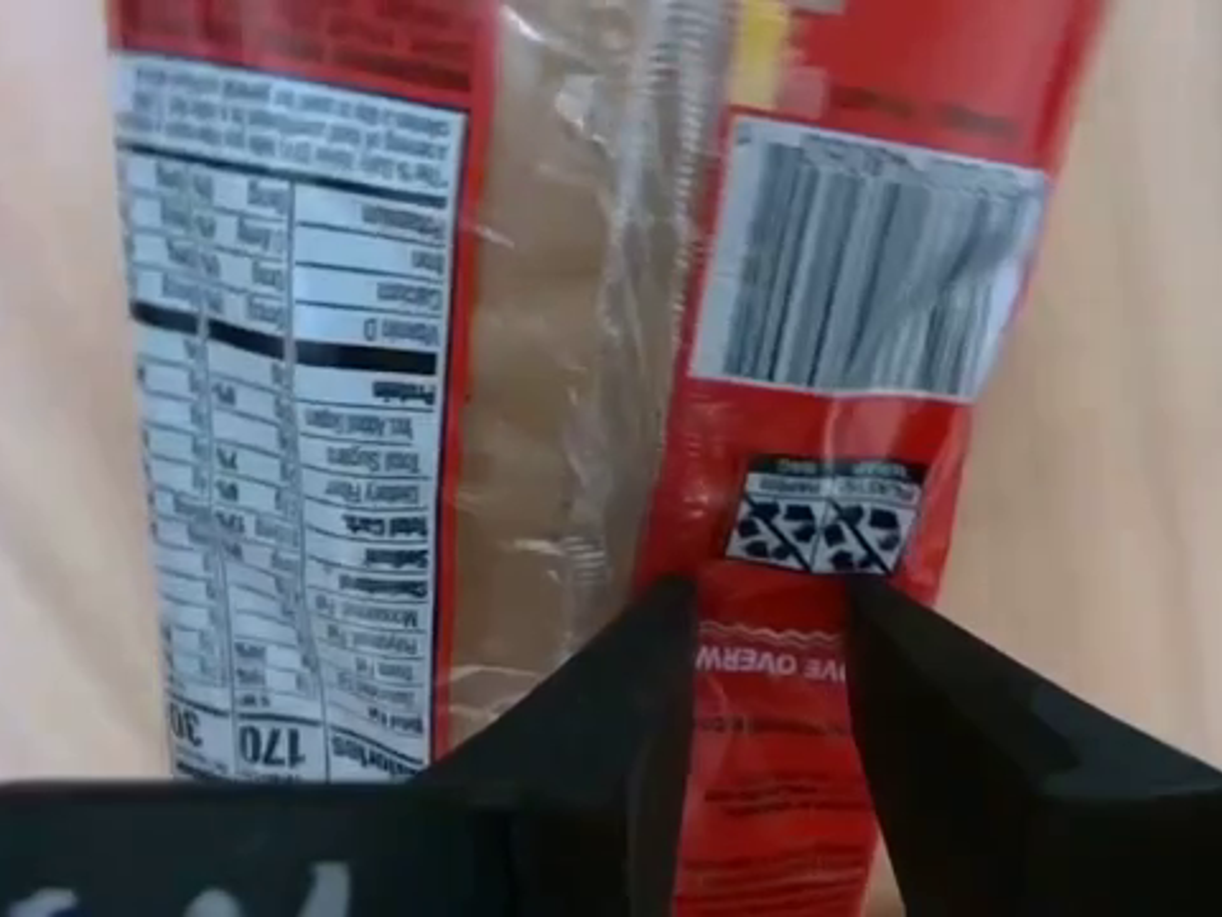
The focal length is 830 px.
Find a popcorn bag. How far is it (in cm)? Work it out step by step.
Position in the image: (581, 253)
Edge pixels: (146, 457), (961, 457)
Apparent size = 961 - 146 = 815 px
True size: about 8.7 cm
Depth = focal length * true size / apparent size = 830 * 8.7 / 815 = 8.9 cm
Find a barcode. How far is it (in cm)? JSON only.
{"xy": [874, 233], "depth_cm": 8.2}
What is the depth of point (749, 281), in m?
0.083
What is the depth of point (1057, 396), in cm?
10.6
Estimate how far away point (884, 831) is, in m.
0.091
